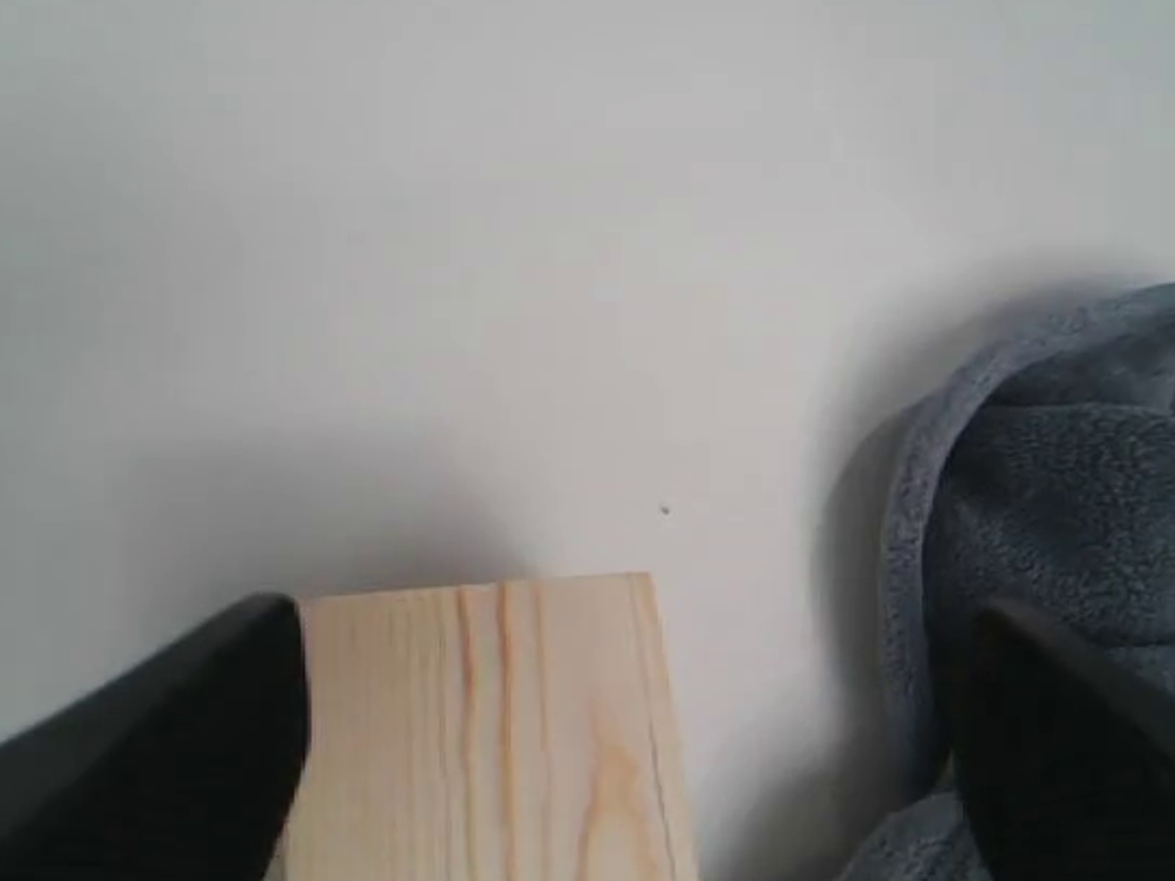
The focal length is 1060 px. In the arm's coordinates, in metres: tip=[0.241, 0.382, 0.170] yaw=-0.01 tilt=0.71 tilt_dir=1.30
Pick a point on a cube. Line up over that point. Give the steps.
Cube: pixel (490, 778)
Going straight down, the gripper lands at: (507, 752)
Offset right in the picture ≈ -0.004 m
Offset up in the picture ≈ -0.005 m
Picture right, in the arm's axes = (cos(yaw), sin(yaw)) = (cos(-0.01), sin(-0.01)) = (1.000, -0.010)
Picture up, in the arm's axes = (-sin(yaw), cos(yaw)) = (0.010, 1.000)
Move = offset right × picture right + offset up × picture up = -0.004 × (1.000, -0.010) + (-0.005) × (0.010, 1.000) = (-0.004, -0.005) m
New position = tip + move = (0.241, 0.382) + (-0.004, -0.005) = (0.237, 0.377) m
Length of the move = √((-0.004)² + (-0.005)²) = 0.006 m
Lined up already (within 0.02 m)? 0.006 < 0.02, so yes
